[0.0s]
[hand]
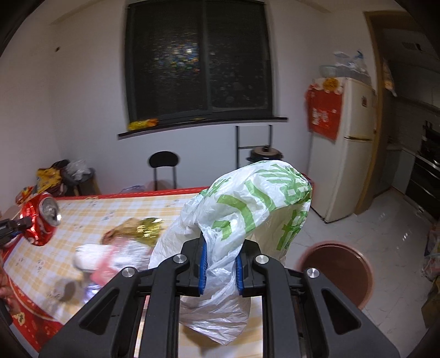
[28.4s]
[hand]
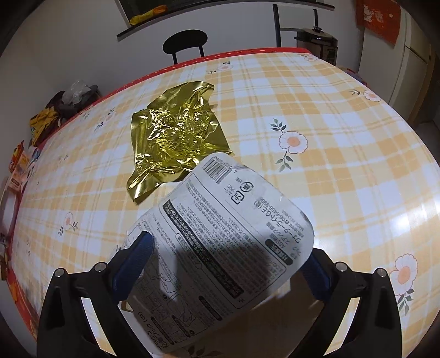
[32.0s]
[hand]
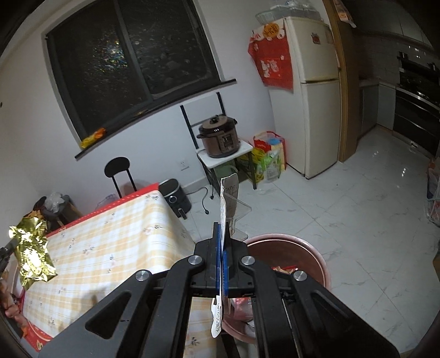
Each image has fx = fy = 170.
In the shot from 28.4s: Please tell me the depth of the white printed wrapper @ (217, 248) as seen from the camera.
Approx. 0.09 m

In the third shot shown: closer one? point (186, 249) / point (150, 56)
Point (186, 249)

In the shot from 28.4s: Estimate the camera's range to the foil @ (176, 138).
Approx. 0.18 m

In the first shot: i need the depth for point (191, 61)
Approx. 1.23 m

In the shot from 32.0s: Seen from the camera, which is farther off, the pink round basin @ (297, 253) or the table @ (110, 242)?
The table

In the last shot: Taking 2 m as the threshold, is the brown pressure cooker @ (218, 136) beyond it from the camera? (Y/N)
N

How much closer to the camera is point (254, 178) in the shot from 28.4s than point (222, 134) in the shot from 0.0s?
1.38 m

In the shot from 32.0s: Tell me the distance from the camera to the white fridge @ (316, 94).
Approx. 0.95 m

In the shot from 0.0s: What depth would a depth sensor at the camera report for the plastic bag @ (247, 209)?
Approx. 0.10 m

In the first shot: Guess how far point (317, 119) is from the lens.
Approx. 1.34 m

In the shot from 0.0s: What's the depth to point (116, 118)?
Approx. 1.20 m

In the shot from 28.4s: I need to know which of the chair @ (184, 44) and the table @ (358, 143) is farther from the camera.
The chair

